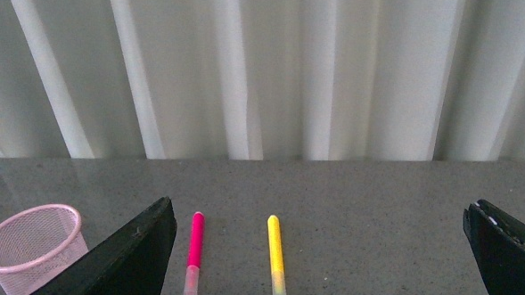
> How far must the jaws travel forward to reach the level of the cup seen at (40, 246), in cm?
20.0 cm
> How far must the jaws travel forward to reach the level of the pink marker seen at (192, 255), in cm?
22.8 cm
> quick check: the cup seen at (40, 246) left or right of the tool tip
Left
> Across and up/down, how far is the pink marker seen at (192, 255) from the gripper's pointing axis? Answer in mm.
Left by 125 mm, down by 288 mm
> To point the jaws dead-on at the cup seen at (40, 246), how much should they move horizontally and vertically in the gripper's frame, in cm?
Left by 28.4 cm, down by 24.2 cm
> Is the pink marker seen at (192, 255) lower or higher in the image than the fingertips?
Lower
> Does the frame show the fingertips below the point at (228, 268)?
No
